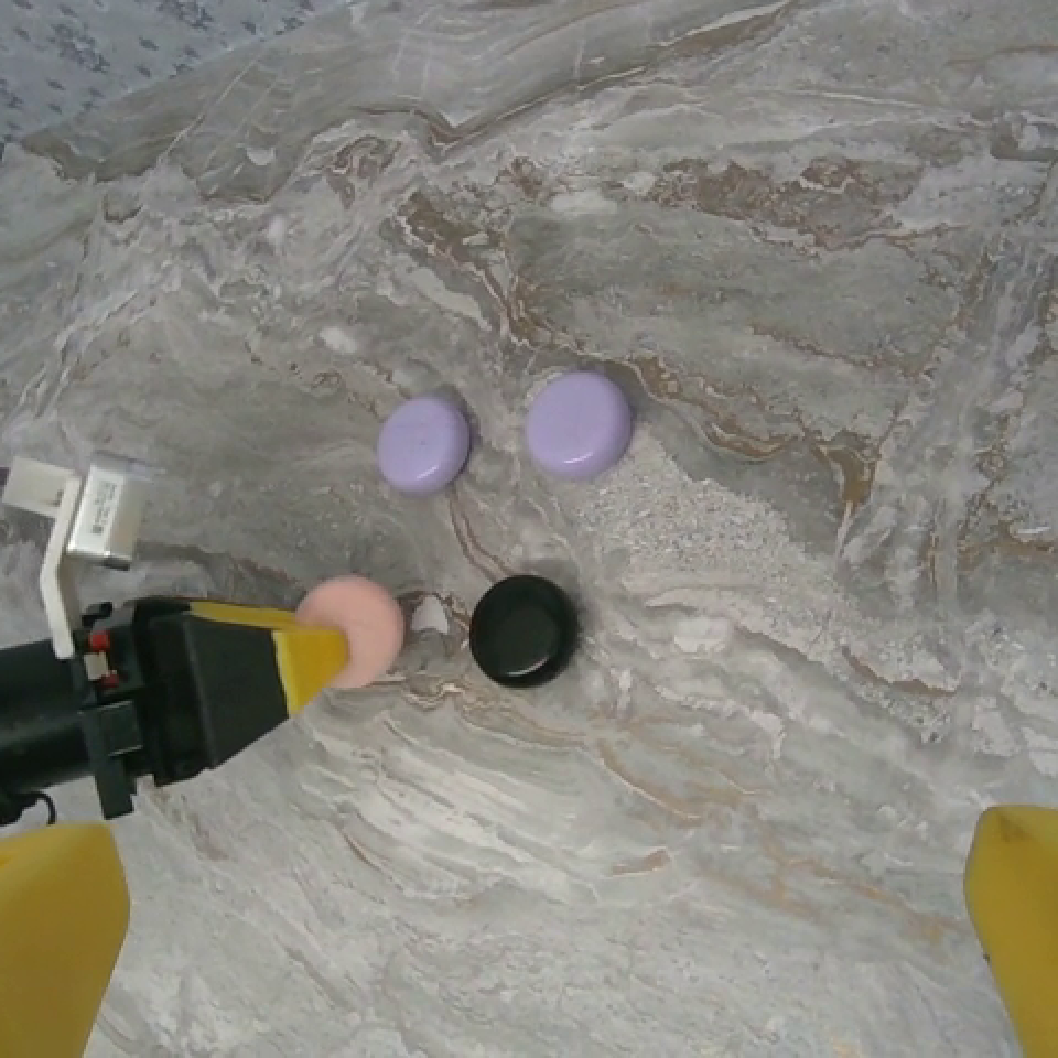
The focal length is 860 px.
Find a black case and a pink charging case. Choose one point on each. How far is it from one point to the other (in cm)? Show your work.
Black case: at (527, 629), depth ≈ 36.2 cm
Pink charging case: at (353, 629), depth ≈ 37.7 cm
Offset in the image plane ≈ 7.6 cm
Depth offset = 37.7 - 36.2 = 1.5 cm
Straight-line distance = √(offset in the image plane² + depth offset²) = √(7.6² + 1.5²) = 7.7 cm
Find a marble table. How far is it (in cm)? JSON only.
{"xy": [887, 660], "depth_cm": 31.3}
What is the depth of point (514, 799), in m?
0.366
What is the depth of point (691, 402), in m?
0.377
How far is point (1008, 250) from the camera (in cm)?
33.1
